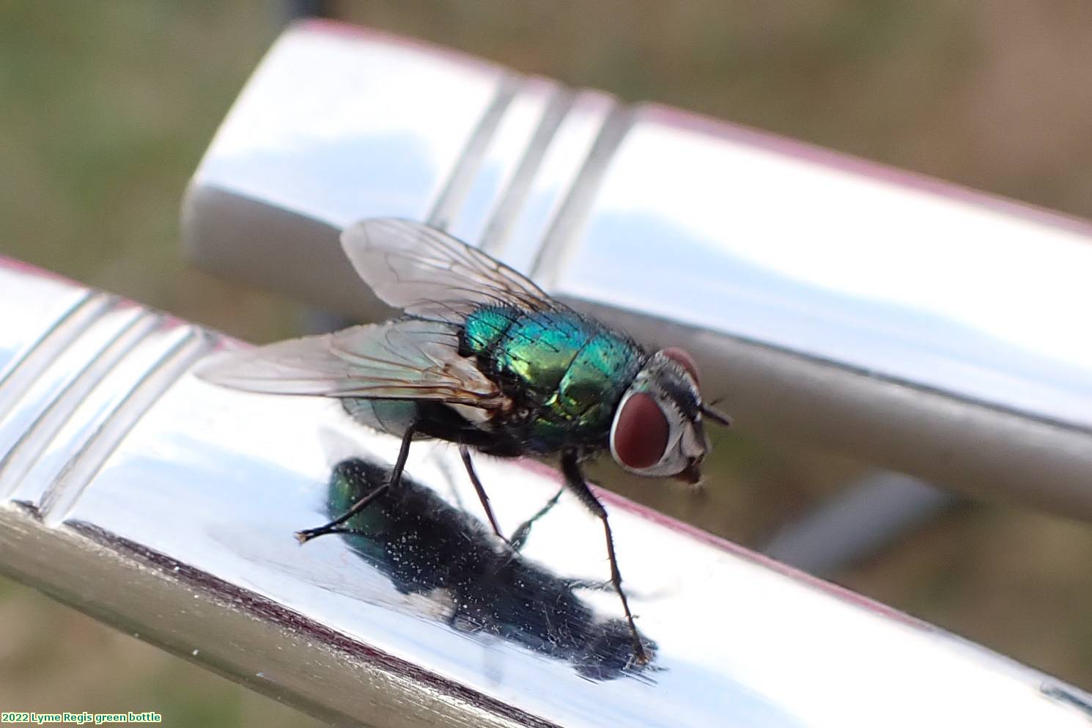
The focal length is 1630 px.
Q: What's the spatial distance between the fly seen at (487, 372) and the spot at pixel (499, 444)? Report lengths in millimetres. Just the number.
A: 2
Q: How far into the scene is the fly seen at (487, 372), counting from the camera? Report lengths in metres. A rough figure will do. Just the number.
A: 0.04
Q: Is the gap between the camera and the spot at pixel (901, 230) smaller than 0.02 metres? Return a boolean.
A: false
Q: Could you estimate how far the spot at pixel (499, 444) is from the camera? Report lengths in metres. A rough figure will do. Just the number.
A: 0.04
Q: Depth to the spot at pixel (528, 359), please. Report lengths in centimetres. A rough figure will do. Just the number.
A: 4
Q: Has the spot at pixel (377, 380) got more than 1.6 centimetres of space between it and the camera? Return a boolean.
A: true
